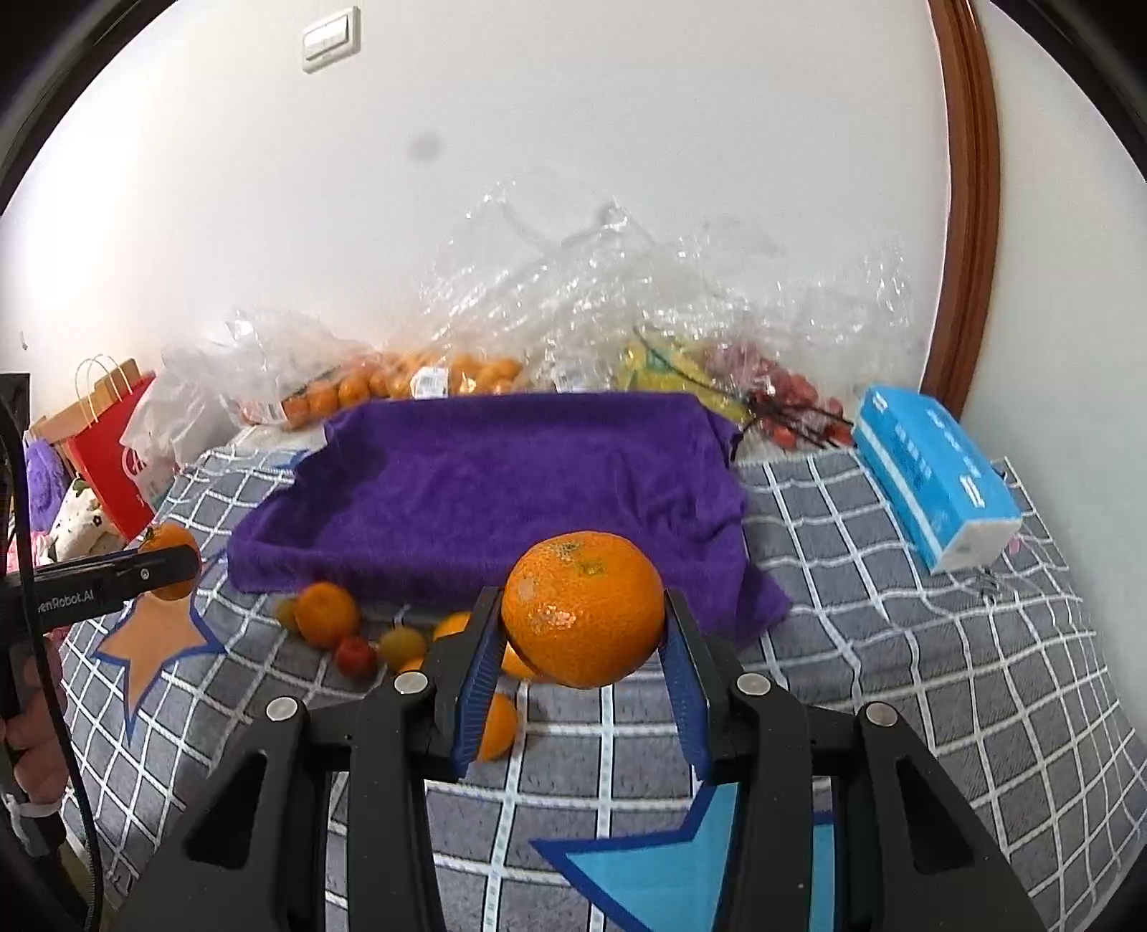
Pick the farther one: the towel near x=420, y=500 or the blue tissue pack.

I'd go with the towel.

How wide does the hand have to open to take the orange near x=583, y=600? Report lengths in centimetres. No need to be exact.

roughly 4 centimetres

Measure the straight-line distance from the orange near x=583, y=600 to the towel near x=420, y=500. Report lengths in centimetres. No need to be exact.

~27 centimetres

